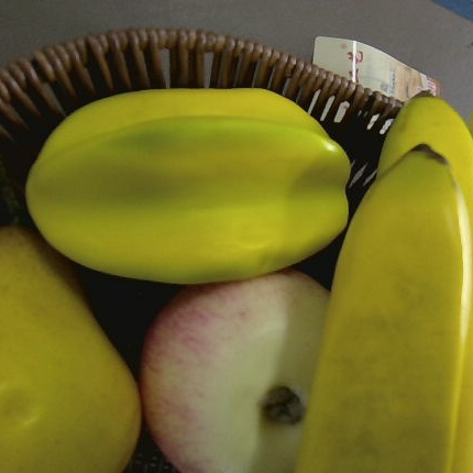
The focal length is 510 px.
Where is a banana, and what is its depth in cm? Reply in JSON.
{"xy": [375, 451], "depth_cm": 12.0}
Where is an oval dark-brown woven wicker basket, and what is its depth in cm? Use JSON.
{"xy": [14, 107], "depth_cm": 15.5}
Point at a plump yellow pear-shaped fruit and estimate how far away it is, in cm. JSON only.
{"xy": [51, 406], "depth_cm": 12.6}
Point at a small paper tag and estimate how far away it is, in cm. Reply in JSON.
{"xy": [351, 59], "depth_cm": 23.5}
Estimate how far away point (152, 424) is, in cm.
15.1
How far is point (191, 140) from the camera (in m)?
0.14
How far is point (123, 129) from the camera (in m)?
0.14
